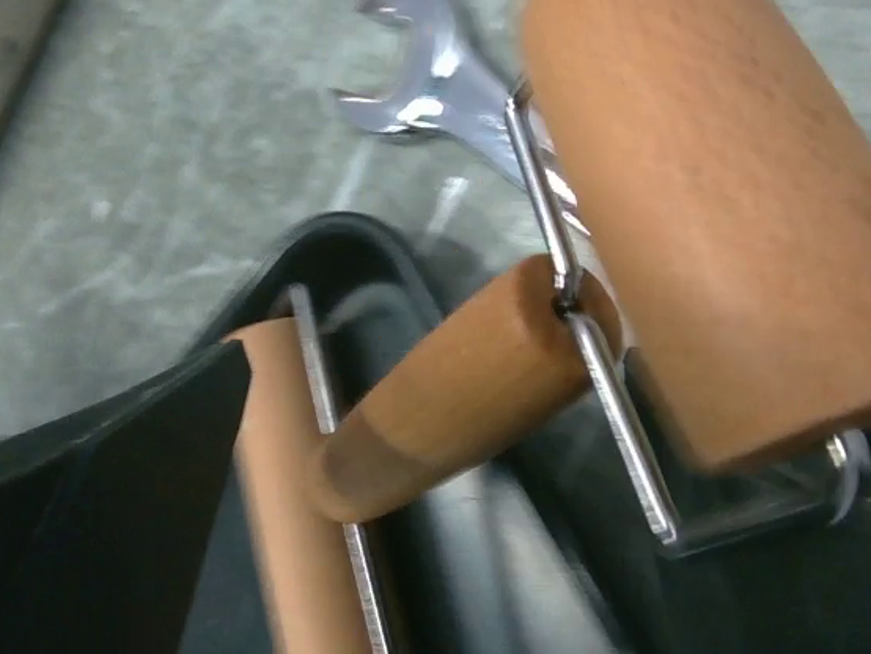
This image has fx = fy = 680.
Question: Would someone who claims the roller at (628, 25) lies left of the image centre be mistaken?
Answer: Yes.

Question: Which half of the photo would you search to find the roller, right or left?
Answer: Right.

